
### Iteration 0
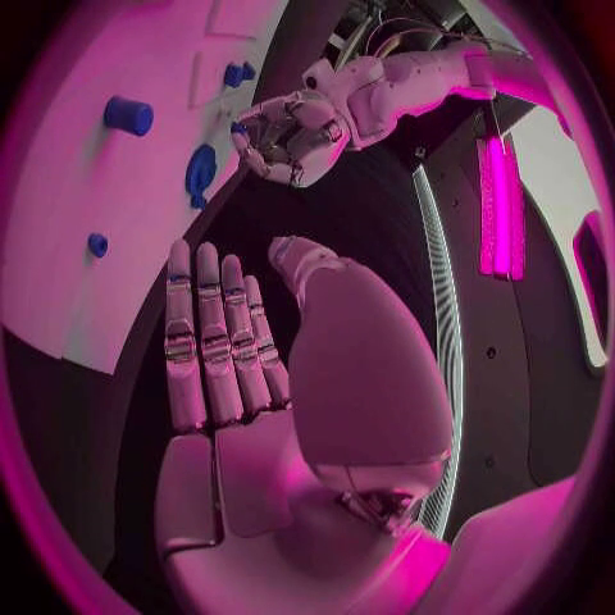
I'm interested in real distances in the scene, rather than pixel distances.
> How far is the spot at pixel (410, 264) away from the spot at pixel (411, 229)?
0.49 meters.

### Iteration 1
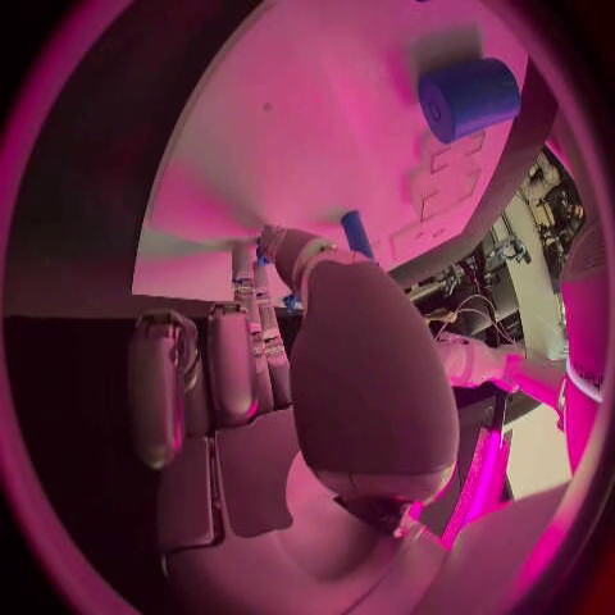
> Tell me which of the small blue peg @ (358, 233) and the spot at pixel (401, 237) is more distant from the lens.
The spot at pixel (401, 237).
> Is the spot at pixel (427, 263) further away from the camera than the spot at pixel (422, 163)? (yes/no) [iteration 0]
No.

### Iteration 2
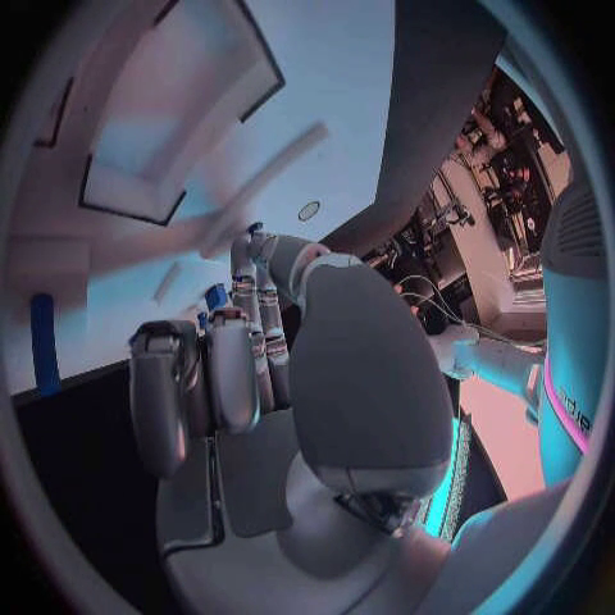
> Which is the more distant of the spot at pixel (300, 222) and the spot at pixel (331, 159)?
The spot at pixel (300, 222).
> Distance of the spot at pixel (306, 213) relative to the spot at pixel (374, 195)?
0.11 meters.
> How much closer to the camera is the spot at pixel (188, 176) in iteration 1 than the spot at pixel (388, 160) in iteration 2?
0.07 meters.
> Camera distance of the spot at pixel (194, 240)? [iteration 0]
0.30 meters.
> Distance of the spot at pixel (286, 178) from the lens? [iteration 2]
0.10 meters.
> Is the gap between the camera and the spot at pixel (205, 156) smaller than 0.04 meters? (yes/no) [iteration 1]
No.
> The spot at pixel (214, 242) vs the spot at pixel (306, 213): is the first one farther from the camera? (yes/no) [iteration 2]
No.
